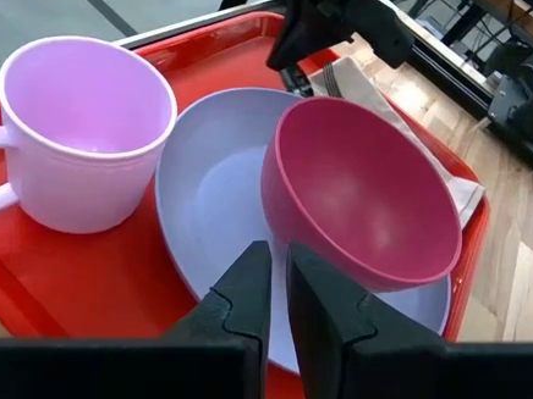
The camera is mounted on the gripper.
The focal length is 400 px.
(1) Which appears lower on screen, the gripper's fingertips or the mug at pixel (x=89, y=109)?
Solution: the gripper's fingertips
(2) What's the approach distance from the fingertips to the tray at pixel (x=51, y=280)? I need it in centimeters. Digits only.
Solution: 10.5
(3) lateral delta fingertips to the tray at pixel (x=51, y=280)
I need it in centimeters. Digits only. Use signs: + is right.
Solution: -12.5
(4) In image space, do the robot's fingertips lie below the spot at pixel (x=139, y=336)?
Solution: no
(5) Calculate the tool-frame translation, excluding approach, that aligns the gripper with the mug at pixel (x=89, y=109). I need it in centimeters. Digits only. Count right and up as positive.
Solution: (-11.1, 2.0)
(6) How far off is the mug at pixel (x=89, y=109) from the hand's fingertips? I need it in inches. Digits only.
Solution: 7.7
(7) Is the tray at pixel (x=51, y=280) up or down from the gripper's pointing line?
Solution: down
